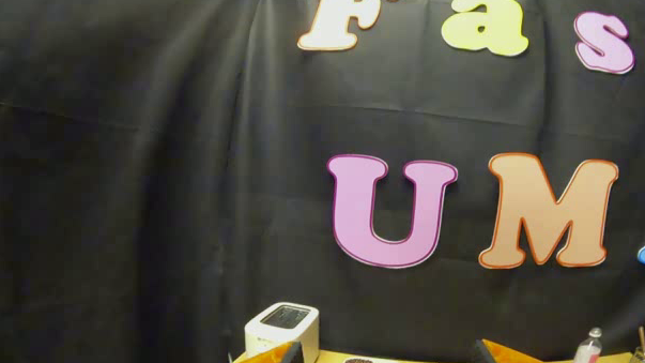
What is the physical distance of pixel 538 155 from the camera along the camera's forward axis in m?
0.67

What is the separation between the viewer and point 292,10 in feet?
2.92

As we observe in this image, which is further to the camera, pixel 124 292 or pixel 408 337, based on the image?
pixel 408 337

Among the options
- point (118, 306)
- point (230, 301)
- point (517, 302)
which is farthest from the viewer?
point (230, 301)

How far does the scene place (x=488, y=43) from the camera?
2.392 feet

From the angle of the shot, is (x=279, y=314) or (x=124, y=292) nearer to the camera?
(x=124, y=292)

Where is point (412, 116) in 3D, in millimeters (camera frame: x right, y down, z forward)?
(208, -176, 771)

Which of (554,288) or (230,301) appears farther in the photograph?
(230,301)

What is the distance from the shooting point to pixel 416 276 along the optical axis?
743 mm

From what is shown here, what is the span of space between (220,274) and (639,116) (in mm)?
1186

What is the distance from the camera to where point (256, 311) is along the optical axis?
0.84 m

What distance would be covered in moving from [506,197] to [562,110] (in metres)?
0.29

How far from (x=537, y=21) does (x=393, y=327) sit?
98.6 centimetres

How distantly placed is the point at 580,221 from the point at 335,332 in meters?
0.68

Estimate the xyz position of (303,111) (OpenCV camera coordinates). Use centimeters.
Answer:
(-5.3, -19.8, 84.9)

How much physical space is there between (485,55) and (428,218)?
486 mm

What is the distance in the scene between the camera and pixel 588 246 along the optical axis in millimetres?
613

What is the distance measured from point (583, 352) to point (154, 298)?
0.96 m

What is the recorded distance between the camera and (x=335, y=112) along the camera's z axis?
825 millimetres

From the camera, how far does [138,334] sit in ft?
1.93

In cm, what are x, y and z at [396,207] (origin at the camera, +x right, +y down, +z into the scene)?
(16.9, 6.7, 76.9)

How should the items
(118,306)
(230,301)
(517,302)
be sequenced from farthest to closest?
1. (230,301)
2. (517,302)
3. (118,306)

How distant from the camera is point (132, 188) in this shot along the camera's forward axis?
2.036 feet
